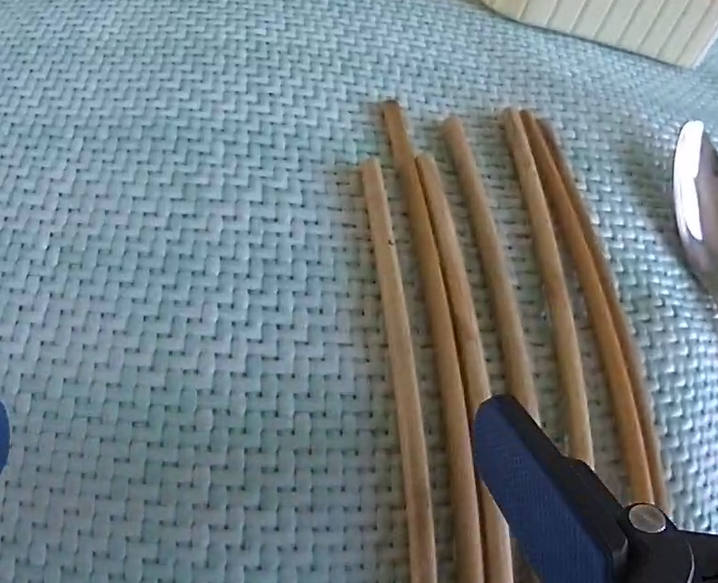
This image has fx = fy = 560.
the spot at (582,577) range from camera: 7.5 cm
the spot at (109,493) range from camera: 11.3 cm
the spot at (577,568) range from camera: 7.7 cm
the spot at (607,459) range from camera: 14.3 cm
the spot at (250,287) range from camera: 14.6 cm
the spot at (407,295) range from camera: 15.5 cm
